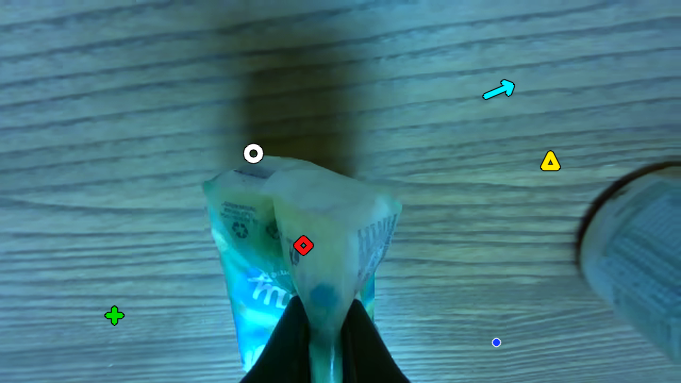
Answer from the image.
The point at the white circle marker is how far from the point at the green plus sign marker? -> Roughly 0.097 m in a straight line.
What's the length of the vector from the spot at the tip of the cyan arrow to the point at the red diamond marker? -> About 0.093 m apart.
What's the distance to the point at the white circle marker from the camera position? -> 0.123 m, roughly.
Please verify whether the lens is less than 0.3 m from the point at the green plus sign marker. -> Yes.
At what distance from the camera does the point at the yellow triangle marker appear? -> About 0.132 m.
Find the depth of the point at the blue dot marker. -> I'd say 0.169 m.
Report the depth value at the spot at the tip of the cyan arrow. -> It's about 0.120 m away.
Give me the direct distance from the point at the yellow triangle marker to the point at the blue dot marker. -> The distance is about 0.094 m.
